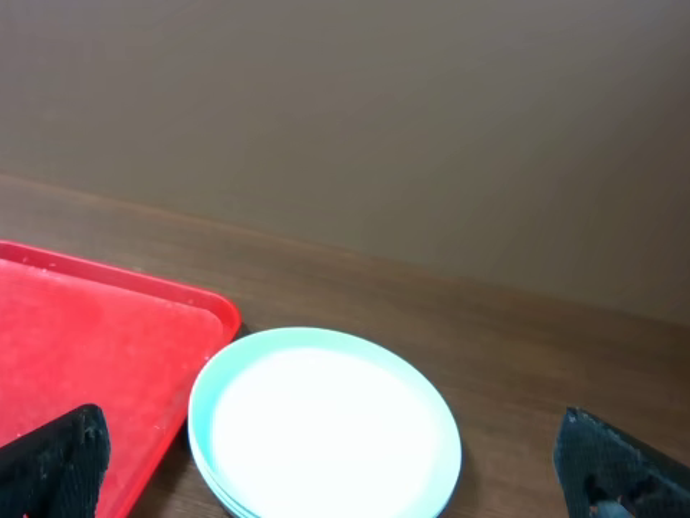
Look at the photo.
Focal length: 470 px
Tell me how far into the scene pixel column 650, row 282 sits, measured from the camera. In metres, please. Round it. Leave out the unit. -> 0.61
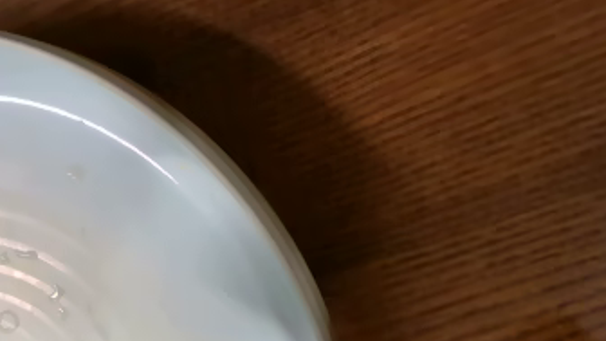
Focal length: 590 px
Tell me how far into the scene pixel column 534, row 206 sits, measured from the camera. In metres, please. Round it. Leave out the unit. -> 0.14
